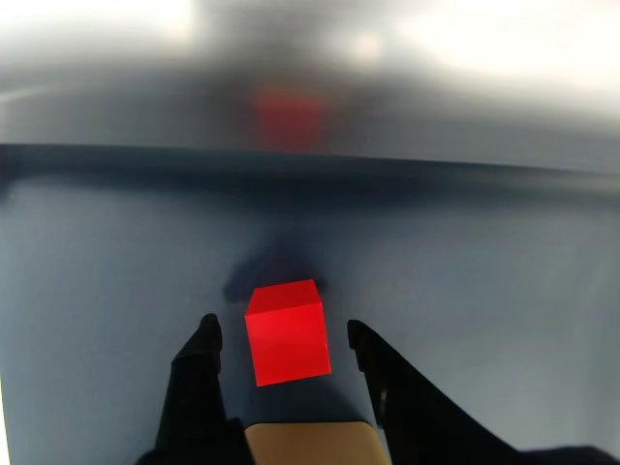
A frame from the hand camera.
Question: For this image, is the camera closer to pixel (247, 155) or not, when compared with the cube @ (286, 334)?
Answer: No.

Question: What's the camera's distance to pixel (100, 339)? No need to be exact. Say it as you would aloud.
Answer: Thirteen centimetres.

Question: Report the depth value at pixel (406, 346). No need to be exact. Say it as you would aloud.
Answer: Fourteen centimetres.

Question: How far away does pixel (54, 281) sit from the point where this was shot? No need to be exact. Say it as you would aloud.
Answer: Twelve centimetres.

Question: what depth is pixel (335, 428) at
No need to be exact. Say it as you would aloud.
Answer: Fourteen centimetres.

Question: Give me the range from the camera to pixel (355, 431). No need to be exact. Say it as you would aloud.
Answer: Fourteen centimetres.

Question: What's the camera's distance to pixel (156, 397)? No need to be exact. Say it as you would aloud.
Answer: Thirteen centimetres.

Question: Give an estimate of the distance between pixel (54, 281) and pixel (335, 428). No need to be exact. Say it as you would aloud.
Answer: Seventeen centimetres.

